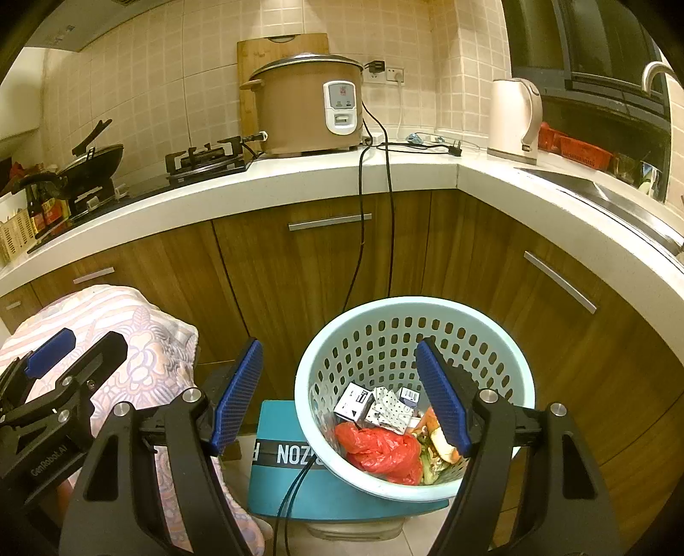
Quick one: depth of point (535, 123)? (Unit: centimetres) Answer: 43.3 centimetres
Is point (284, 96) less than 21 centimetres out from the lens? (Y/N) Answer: N
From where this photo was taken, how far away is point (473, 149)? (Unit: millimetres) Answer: 642 millimetres
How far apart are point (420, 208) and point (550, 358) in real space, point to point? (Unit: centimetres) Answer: 35.1 centimetres
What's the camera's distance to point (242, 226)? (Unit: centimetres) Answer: 41.0 centimetres
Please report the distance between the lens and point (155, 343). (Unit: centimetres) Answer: 25.1 centimetres
